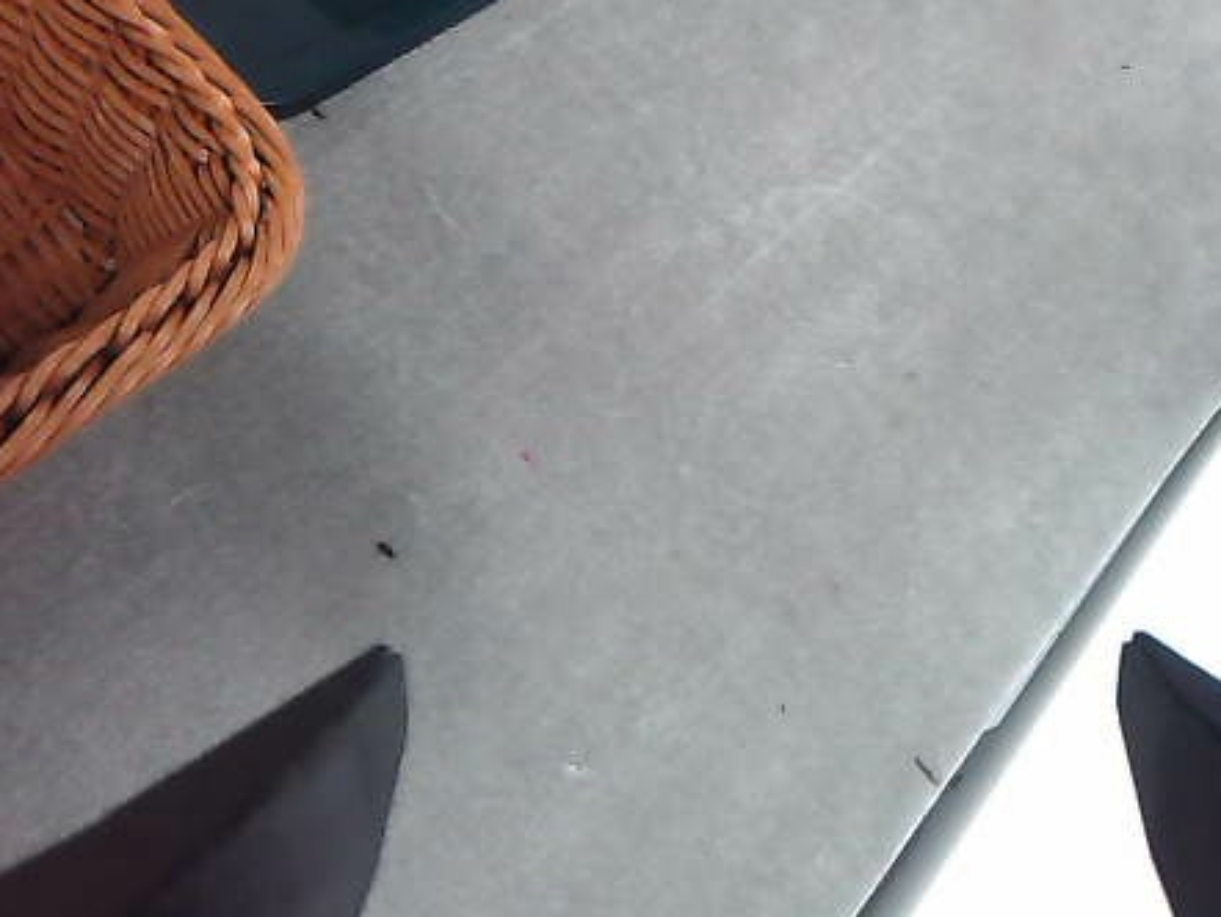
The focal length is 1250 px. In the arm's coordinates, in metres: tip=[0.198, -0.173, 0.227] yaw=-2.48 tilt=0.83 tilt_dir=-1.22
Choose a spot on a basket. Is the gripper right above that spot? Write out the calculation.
Basket: at (87, 191)
Spot straight below the gripper: (496, 835)
Offset right in the picture ≈ -0.111 m
Offset up in the picture ≈ 0.139 m
Picture right, in the arm's axes = (cos(yaw), sin(yaw)) = (cos(-2.48), sin(-2.48)) = (-0.789, -0.614)
Picture up, in the arm's axes = (-sin(yaw), cos(yaw)) = (0.614, -0.789)
Move = offset right × picture right + offset up × picture up = -0.111 × (-0.789, -0.614) + 0.139 × (0.614, -0.789) = (0.173, -0.042) m
Target = tip + move = (0.198, -0.173) + (0.173, -0.042) = (0.371, -0.215) m
Distance to move = √(0.173² + (-0.042)²) = 0.178 m
Lined up (within 0.02 m)? 0.178 ≥ 0.02, so no
